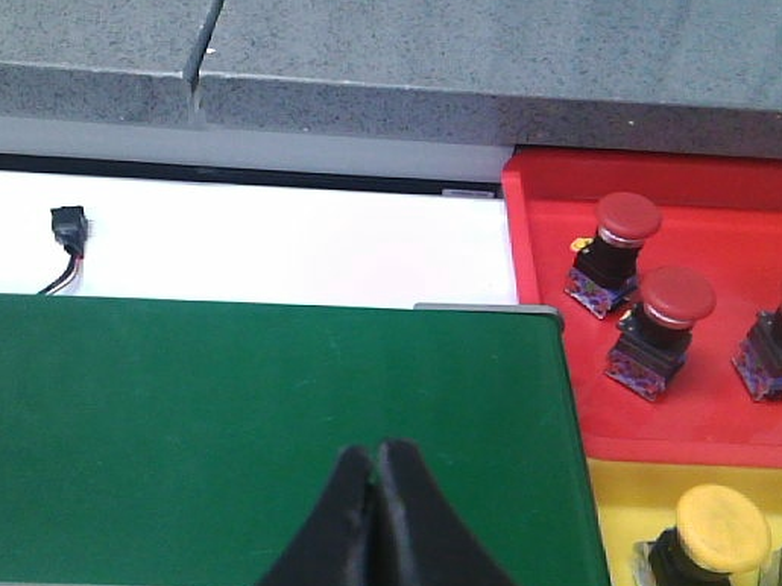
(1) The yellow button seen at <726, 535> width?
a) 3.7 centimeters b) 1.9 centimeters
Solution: a)
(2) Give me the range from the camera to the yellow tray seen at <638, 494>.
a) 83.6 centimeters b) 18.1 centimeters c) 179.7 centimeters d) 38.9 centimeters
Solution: d)
